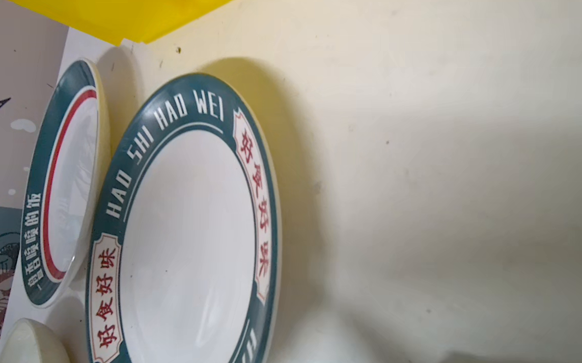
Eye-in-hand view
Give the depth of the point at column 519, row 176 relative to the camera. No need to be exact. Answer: Roughly 9 centimeters.
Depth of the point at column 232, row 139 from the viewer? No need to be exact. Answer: 16 centimeters from the camera.
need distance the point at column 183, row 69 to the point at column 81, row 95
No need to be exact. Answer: 16 centimeters or so.
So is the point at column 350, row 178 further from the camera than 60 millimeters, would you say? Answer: yes
